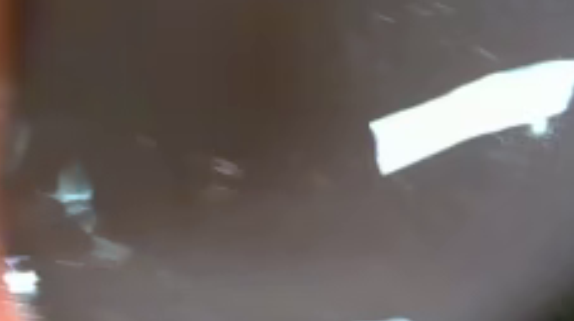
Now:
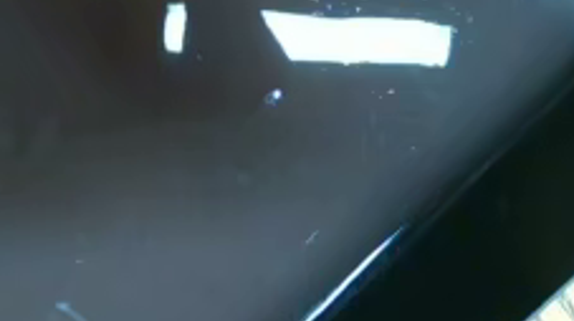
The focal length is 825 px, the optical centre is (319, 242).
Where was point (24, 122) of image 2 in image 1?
[241, 159]
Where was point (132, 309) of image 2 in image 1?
out of view
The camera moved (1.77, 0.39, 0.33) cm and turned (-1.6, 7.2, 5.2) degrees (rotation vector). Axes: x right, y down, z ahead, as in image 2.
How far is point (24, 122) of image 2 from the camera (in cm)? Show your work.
In image 1: (241, 159)
Lens distortion: small
Corrected for the turn = (241, 159) rotated by (1.6, -7.2, -5.2) degrees = (126, 146)
Parallax in x = 126 - 24 = 102 px
Pixels from centre = 126 - 319 = -193 px
Depth = (focal length * move right - pixels from centre * move ahead) / parallax = (825 * 1.77 - (-193) * 0.33) / 102 = (1460.25 - (-63.69)) / 102 = 1523.94 / 102 = 14.9 cm
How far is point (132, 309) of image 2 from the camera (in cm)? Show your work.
In image 1: out of view, so can't triangulate
Depth ≈ 17.1 cm
